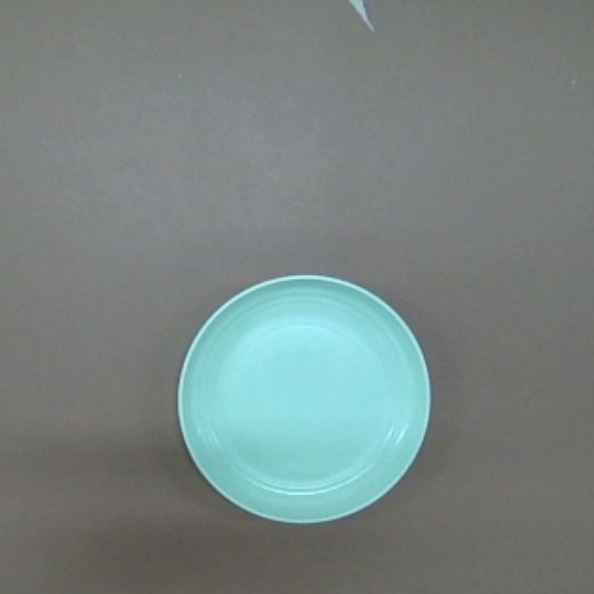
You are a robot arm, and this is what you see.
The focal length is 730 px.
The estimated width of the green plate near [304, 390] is 19.7 cm.
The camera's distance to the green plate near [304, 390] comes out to 59.0 cm.
